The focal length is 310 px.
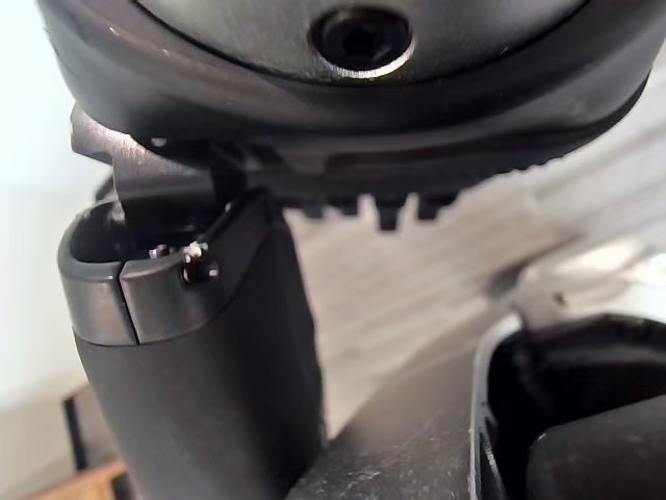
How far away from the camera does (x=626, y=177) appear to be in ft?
1.593

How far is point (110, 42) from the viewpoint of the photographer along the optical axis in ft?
0.133

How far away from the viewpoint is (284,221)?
0.231 feet

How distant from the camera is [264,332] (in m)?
0.061

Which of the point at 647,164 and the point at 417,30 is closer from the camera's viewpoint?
the point at 417,30

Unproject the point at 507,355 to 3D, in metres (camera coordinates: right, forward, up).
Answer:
(0.038, 0.072, -0.023)

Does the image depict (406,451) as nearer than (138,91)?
No

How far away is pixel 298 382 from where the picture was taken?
68 mm

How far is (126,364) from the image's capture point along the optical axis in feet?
0.179

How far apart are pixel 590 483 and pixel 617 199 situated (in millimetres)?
617

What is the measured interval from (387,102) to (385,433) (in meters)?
0.068

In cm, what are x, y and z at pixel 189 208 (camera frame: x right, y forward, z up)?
(-2.7, 5.7, 0.8)

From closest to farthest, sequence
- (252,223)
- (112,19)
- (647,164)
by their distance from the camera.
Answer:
(112,19) → (252,223) → (647,164)

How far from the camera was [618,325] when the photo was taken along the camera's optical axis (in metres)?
0.074

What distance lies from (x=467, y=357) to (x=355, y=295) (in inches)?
26.11

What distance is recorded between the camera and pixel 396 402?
8.1cm

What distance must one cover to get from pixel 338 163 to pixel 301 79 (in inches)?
0.68

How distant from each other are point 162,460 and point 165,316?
0.102ft

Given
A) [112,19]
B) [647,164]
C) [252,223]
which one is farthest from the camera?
[647,164]

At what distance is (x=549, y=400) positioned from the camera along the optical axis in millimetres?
67

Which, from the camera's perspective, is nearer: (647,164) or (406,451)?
(406,451)

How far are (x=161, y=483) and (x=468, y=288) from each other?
0.621 meters

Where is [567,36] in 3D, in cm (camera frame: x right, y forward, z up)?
(3.1, 4.3, 3.0)
